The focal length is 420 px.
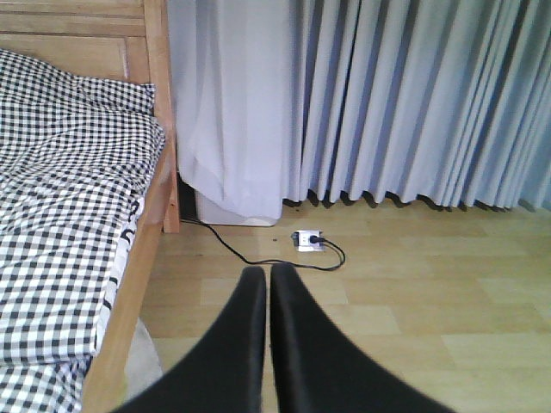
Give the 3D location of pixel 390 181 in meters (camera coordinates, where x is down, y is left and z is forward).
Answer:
(-0.038, -0.547, 1.914)

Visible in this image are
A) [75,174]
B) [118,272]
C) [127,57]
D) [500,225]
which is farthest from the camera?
[500,225]

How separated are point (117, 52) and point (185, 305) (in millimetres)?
821

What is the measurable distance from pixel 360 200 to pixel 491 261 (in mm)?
581

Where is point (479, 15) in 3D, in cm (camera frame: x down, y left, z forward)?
(-63.4, -77.0, 157.4)

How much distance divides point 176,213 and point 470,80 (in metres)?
1.234

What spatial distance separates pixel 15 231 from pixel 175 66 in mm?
946

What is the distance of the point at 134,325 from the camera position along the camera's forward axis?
3.419 ft

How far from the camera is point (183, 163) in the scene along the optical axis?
159.7 centimetres

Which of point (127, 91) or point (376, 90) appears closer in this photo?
point (127, 91)

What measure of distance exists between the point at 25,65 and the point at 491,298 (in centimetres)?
164.1

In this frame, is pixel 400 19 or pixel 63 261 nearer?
pixel 63 261

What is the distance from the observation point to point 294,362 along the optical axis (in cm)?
7.5

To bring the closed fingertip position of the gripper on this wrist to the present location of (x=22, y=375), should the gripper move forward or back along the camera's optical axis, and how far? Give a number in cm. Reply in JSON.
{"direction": "forward", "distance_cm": 48.8}

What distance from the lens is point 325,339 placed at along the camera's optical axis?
0.084 metres

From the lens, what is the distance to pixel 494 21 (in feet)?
5.122

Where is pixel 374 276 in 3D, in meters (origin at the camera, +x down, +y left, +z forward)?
(0.309, -0.380, 1.535)

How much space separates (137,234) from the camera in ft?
3.339

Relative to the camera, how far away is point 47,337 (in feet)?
2.068

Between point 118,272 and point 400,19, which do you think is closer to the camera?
point 118,272

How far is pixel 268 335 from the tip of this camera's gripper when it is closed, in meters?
0.306

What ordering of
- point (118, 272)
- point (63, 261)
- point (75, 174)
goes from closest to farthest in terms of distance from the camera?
point (63, 261)
point (118, 272)
point (75, 174)

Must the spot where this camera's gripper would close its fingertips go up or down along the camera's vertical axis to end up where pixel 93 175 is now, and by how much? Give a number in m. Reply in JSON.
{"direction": "up", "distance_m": 0.059}

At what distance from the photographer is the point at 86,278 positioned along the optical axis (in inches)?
28.48

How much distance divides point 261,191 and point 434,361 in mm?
803

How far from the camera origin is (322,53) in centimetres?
156.8

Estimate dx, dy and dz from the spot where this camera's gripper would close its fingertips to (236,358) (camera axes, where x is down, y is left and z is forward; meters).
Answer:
(-0.001, 0.006, -0.045)
